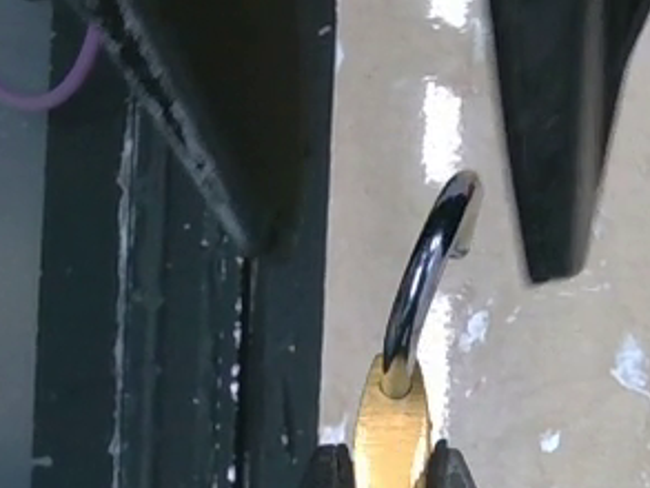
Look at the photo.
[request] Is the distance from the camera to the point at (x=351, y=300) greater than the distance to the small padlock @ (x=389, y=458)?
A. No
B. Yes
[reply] B
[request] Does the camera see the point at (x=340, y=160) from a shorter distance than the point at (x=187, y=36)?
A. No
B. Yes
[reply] A
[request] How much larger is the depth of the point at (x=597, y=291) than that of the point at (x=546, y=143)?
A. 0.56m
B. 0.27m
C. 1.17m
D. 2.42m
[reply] B
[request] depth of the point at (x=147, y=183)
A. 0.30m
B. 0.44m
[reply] B
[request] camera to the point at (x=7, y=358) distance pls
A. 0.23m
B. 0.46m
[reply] B
